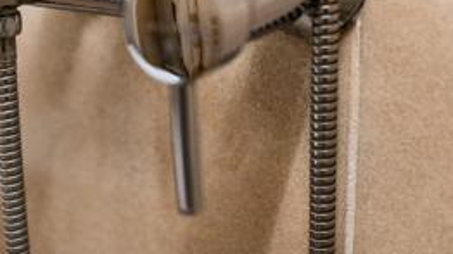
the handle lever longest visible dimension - 5.4 centimeters
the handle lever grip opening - 1.0 centimeters
